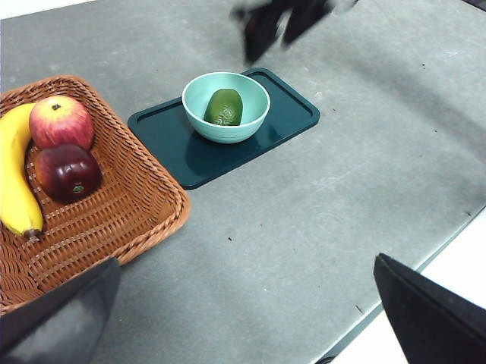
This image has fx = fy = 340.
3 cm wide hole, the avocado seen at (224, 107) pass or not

Nope

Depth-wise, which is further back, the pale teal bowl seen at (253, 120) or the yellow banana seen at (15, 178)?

pale teal bowl

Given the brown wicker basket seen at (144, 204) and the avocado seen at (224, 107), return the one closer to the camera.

brown wicker basket

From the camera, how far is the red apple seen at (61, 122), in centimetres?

39.3

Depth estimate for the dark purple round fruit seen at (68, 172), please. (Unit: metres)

0.367

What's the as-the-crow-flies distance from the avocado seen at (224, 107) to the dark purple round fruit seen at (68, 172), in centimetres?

21.2

